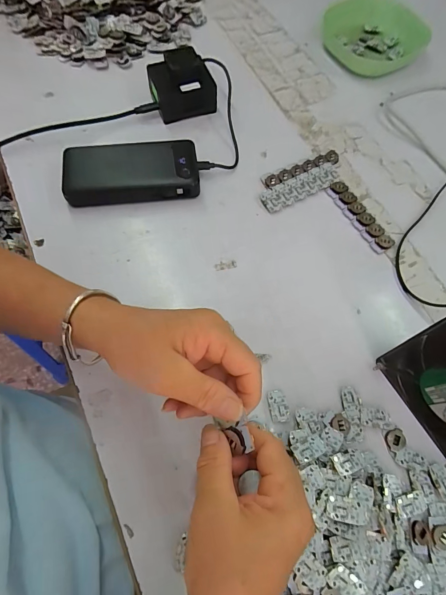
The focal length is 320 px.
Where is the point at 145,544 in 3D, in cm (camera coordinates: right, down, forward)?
(-6.6, 20.9, 24.2)

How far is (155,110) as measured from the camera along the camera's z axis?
472 millimetres

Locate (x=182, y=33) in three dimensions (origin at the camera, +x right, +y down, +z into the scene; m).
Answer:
(-0.063, -0.398, 0.563)

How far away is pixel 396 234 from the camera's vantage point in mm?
400

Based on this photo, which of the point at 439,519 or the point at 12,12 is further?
the point at 12,12

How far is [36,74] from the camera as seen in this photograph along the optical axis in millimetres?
510

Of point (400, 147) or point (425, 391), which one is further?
point (400, 147)

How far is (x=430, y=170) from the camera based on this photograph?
450mm

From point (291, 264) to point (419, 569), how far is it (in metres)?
0.305

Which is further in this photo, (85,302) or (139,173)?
(139,173)

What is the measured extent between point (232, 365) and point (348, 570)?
187 millimetres

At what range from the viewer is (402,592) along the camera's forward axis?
0.221 meters

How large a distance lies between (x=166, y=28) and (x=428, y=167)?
1.445 ft

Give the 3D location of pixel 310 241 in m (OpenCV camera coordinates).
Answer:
(0.103, -0.062, 0.395)

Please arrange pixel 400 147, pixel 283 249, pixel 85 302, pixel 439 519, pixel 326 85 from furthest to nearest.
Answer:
1. pixel 326 85
2. pixel 400 147
3. pixel 283 249
4. pixel 439 519
5. pixel 85 302

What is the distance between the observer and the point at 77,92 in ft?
1.592

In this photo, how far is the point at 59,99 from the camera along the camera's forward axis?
48.3cm

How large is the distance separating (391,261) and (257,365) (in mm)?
261

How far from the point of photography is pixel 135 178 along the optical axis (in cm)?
39.5

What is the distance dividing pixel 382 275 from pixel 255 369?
0.244 m

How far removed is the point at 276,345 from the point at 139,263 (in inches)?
7.02

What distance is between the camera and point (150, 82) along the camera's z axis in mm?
471

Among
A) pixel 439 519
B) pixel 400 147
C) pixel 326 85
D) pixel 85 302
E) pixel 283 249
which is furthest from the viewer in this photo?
pixel 326 85
